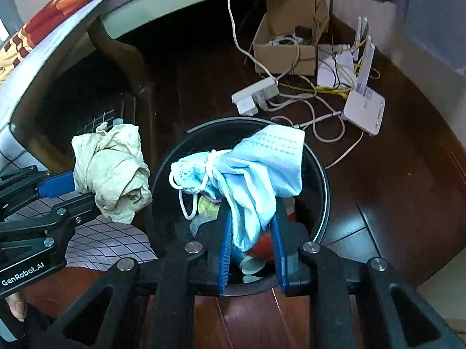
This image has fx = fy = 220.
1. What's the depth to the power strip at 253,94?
613 millimeters
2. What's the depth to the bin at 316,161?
267 millimeters
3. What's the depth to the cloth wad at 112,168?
120 millimeters
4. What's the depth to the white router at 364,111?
540 millimeters
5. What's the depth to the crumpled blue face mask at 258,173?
103 millimeters
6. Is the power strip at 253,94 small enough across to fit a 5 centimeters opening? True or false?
false
